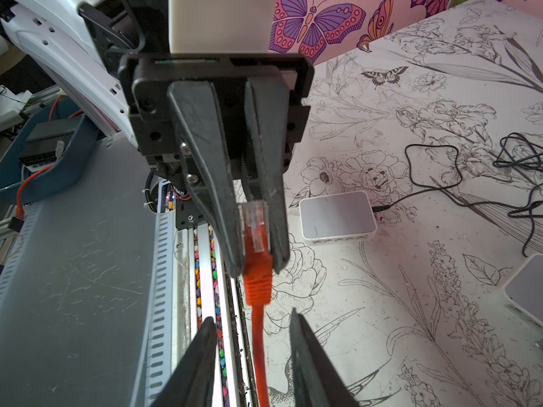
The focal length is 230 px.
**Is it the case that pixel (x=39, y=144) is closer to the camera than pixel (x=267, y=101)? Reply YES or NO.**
NO

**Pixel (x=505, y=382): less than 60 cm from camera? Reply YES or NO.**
YES

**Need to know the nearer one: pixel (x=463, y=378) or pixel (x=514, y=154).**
Pixel (x=463, y=378)

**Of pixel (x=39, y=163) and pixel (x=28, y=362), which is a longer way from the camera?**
Pixel (x=39, y=163)

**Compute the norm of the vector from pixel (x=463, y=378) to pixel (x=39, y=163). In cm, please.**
~92.3 cm

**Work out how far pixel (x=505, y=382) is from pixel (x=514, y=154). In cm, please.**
~29.1 cm

